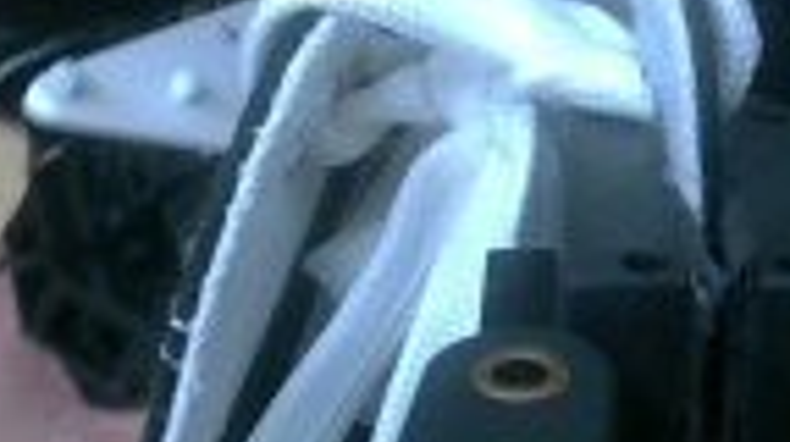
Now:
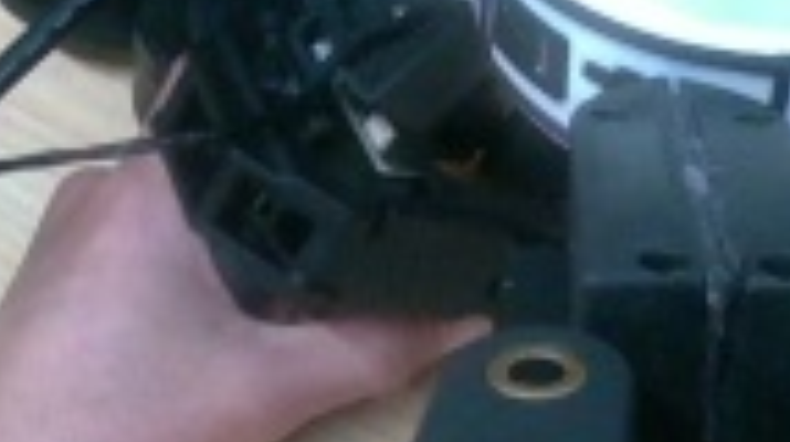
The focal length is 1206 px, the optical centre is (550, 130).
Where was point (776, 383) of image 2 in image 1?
on the gripper
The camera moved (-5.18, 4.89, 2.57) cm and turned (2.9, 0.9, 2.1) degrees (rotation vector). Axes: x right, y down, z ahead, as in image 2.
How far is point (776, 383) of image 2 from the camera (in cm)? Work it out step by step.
In image 1: it moves with the camera, so can't triangulate
Depth ≈ 8.0 cm
